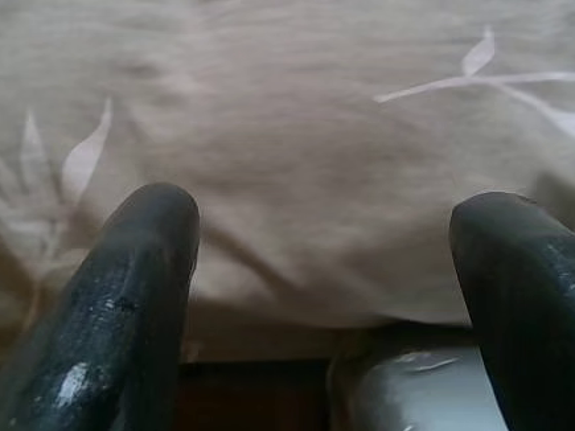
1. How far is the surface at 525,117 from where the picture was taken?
174 mm.
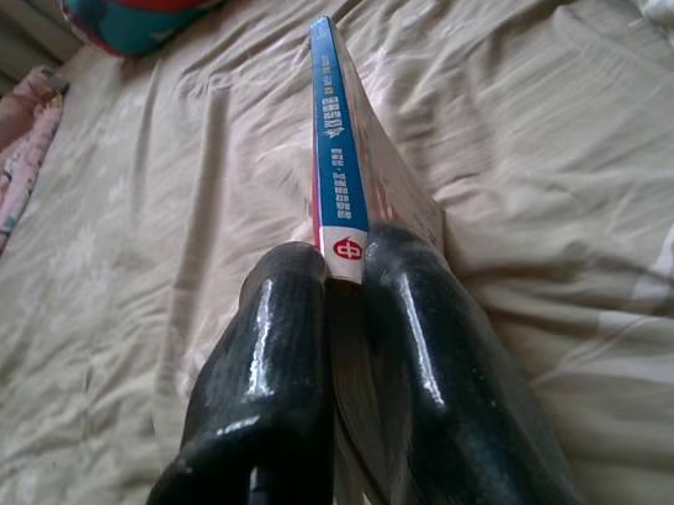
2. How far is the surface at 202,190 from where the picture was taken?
522 mm.
